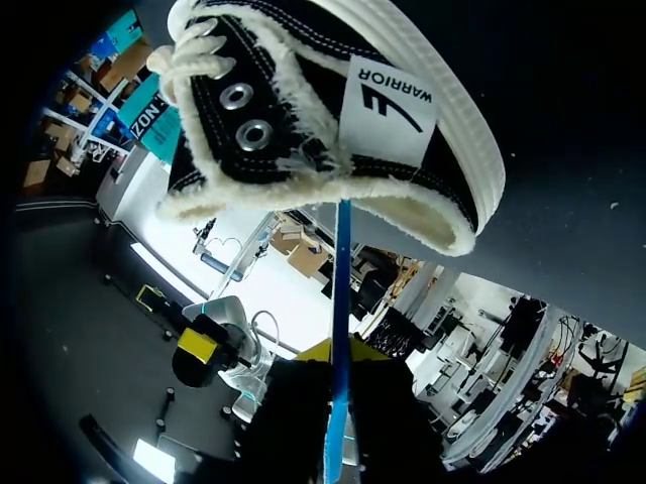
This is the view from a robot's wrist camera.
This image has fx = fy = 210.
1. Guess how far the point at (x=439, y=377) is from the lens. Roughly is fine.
375 centimeters
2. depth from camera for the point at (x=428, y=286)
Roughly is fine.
183 centimeters
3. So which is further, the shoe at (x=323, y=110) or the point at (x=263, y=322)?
The point at (x=263, y=322)
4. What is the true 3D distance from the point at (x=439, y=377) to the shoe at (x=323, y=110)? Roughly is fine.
510 centimeters
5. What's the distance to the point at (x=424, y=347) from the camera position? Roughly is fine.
343 centimeters
